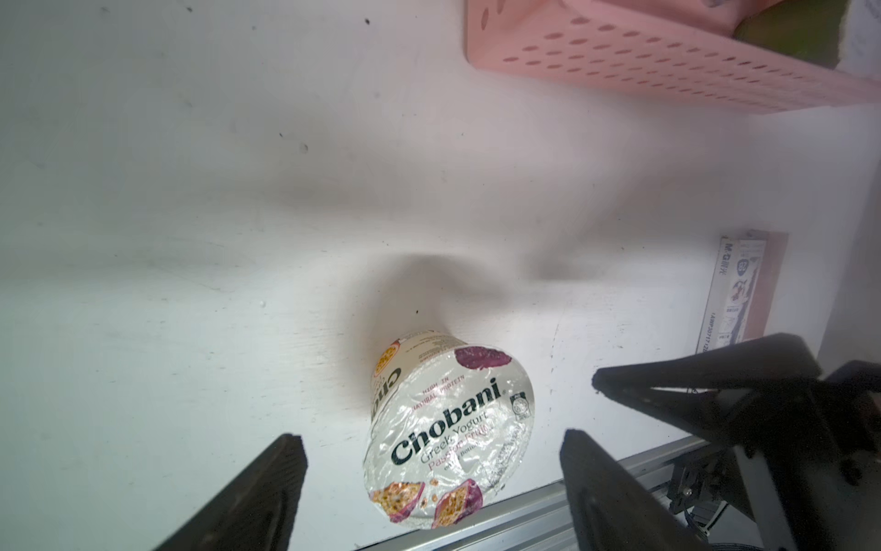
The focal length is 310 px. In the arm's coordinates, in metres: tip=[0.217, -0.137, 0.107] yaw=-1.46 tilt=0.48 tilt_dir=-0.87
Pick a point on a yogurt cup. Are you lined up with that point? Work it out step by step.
Yogurt cup: at (454, 400)
Where the gripper would land: (396, 376)
Offset right in the image ~ 0.025 m
Offset up in the image ~ -0.014 m
Image right, in the arm's axes = (cos(yaw), sin(yaw)) = (cos(-1.46), sin(-1.46)) = (0.111, -0.994)
Image up, in the arm's axes = (-sin(yaw), cos(yaw)) = (0.994, 0.111)
Move = offset right * image right + offset up * image up = 0.025 * (0.111, -0.994) + (-0.014) * (0.994, 0.111) = (-0.011, -0.026) m
Target = tip + move = (0.217, -0.137) + (-0.011, -0.026) = (0.206, -0.163) m
Distance to move = sqrt((-0.011)**2 + (-0.026)**2) = 0.028 m
Lined up (within 0.02 m)? 0.028 >= 0.02, so no
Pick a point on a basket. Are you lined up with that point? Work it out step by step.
Basket: at (582, 42)
Where the gripper would land: (396, 376)
Offset right in the image ~ 0.086 m
Offset up in the image ~ 0.132 m
Image right, in the arm's axes = (cos(yaw), sin(yaw)) = (cos(-1.46), sin(-1.46)) = (0.111, -0.994)
Image up, in the arm's axes = (-sin(yaw), cos(yaw)) = (0.994, 0.111)
Move = offset right * image right + offset up * image up = 0.086 * (0.111, -0.994) + 0.132 * (0.994, 0.111) = (0.141, -0.071) m
Target = tip + move = (0.217, -0.137) + (0.141, -0.071) = (0.358, -0.208) m
Distance to move = sqrt(0.141**2 + (-0.071)**2) = 0.158 m
Lined up (within 0.02 m)? 0.158 >= 0.02, so no
